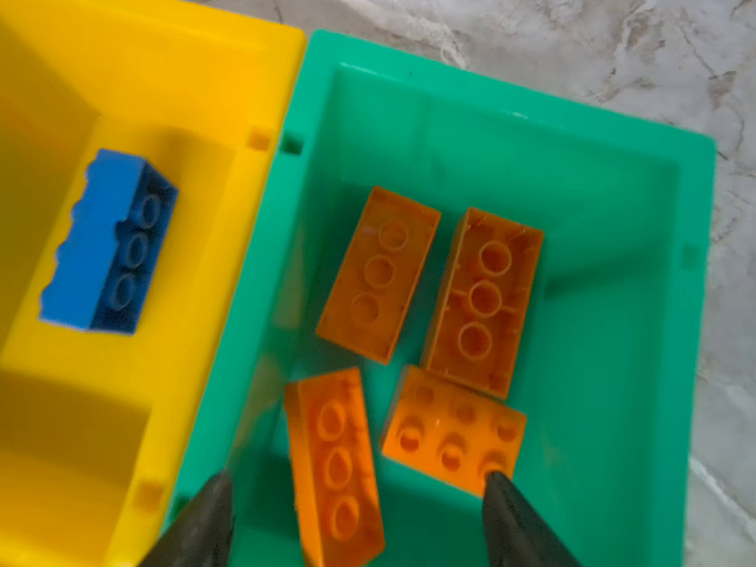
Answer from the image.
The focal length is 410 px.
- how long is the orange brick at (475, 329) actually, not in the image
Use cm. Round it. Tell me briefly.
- Physically, the orange brick at (475, 329) is about 6cm in length.
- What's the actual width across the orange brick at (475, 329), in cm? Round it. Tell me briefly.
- In reality, the orange brick at (475, 329) is 3cm wide.
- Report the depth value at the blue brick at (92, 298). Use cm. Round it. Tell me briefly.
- Looking through the camera, the blue brick at (92, 298) is about 15cm away.
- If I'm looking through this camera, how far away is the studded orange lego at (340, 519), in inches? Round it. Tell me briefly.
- The studded orange lego at (340, 519) lies at roughly 6in from the camera.
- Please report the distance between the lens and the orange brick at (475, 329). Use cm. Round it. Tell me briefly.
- In camera coordinates, the orange brick at (475, 329) has a depth of 16cm.
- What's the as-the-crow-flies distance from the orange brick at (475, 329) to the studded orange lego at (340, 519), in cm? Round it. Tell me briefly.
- Straight-line distance, the orange brick at (475, 329) to the studded orange lego at (340, 519): 8cm.
